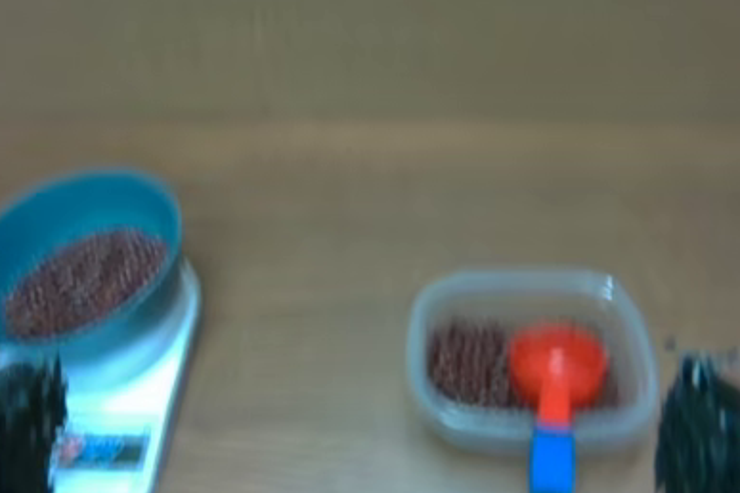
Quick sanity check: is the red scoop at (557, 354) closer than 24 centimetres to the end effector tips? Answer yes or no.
No.
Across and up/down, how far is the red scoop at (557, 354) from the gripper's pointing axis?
Right: 12.8 centimetres; down: 22.1 centimetres.
